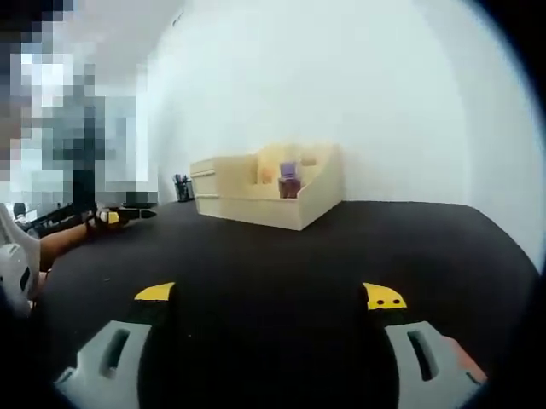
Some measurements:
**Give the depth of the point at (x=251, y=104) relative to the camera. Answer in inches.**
21.5 inches

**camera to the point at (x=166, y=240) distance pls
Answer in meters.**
0.306 meters

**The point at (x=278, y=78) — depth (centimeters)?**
46.4 centimeters

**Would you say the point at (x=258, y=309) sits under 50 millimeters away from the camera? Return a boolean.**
False

